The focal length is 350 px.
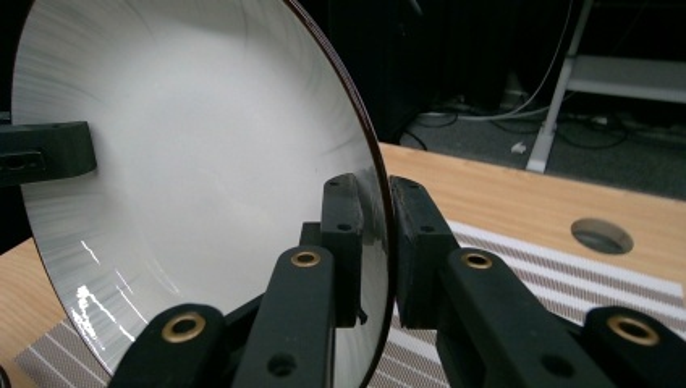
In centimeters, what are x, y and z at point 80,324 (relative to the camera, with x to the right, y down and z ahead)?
(-12.3, 6.1, 16.4)

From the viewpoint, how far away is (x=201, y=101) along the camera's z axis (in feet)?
0.459

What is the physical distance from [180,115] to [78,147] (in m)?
0.047

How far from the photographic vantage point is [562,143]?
1.592 meters

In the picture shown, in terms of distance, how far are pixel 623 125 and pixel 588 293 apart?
1.862 metres

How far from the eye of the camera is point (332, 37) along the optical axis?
4.340 feet

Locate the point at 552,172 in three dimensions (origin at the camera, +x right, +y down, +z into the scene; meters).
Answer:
(0.862, -0.094, 1.422)

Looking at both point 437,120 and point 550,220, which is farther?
point 437,120

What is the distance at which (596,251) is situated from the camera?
31.5cm

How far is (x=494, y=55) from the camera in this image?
1.776 m

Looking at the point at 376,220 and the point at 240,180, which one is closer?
the point at 376,220

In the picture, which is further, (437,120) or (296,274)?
(437,120)

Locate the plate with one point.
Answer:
(185, 162)

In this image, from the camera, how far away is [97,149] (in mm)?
162

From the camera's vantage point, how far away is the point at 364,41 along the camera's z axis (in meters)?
1.376

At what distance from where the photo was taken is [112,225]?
17.2cm

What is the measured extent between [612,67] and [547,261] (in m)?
1.509

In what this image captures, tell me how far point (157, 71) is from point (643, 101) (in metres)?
2.142
